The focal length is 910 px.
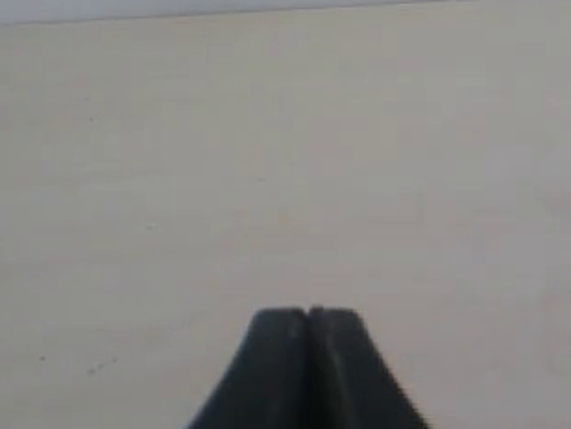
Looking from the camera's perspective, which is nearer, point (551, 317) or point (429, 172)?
point (551, 317)

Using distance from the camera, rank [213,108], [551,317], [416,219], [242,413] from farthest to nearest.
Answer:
[213,108] → [416,219] → [551,317] → [242,413]

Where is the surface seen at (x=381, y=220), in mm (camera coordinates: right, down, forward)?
(49, 3, 463)

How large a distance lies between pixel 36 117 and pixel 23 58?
3.34 inches

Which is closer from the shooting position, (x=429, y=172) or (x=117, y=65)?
(x=429, y=172)

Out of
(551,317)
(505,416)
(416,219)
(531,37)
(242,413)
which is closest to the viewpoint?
(242,413)

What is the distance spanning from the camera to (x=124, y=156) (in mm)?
515

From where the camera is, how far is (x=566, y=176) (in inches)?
19.54

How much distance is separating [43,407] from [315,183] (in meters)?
0.19

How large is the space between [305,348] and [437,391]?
28.0 centimetres

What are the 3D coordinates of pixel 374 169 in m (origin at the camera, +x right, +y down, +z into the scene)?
(0.049, -0.025, 0.503)

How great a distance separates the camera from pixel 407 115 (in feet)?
1.81

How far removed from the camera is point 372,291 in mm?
421

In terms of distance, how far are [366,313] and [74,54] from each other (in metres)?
0.32

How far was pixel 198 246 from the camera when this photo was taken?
44.8cm

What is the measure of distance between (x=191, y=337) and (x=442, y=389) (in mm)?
108

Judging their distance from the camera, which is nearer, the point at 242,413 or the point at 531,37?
the point at 242,413

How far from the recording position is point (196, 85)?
1.916 ft

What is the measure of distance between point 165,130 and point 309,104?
0.300ft

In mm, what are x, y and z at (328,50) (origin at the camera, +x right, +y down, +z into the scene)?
(30, -114, 626)

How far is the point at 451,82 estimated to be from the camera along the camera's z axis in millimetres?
584

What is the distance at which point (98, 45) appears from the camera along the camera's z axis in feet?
2.07

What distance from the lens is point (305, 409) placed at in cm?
9.8
